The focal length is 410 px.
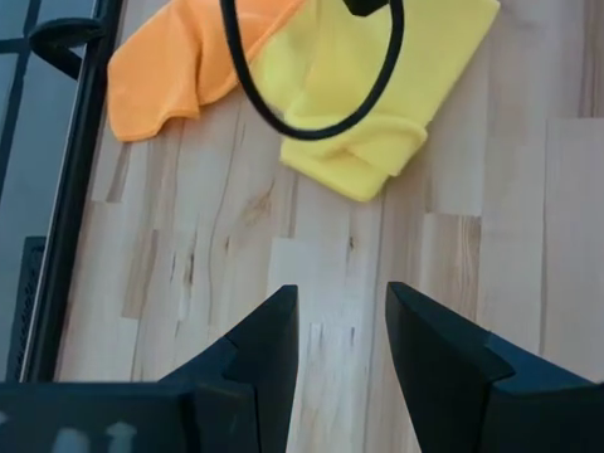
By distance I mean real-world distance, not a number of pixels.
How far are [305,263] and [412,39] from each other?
20.6 cm

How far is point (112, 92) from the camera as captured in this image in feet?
1.463

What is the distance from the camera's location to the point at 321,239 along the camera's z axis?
0.357 m

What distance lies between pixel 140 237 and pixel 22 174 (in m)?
1.663

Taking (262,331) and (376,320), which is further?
(376,320)

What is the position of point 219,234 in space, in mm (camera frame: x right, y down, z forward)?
(-79, 8, 389)

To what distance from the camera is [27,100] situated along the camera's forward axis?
5.820 ft

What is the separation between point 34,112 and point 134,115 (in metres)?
1.676

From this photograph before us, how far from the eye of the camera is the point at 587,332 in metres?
0.285

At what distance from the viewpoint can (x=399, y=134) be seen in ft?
1.073

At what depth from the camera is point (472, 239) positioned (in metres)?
0.319

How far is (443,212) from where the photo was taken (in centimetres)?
32.9

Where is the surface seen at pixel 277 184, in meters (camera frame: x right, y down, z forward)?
(-0.023, -0.039, 0.379)

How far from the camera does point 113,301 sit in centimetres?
41.3

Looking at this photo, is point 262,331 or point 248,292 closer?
point 262,331

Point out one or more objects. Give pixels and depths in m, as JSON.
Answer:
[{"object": "yellow towel", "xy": [424, 63], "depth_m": 0.329}]

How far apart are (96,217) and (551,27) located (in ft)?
1.520

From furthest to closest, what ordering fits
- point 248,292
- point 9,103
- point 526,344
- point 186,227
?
1. point 9,103
2. point 186,227
3. point 248,292
4. point 526,344
